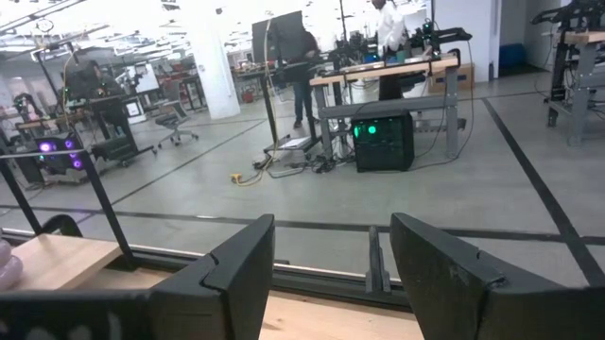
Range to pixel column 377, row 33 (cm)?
305.8cm
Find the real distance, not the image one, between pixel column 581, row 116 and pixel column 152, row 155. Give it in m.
4.894m
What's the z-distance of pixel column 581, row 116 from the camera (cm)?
244.1cm
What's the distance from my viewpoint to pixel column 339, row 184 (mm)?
2595mm
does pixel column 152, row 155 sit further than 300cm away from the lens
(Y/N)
Y
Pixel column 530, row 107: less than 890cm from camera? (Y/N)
Y
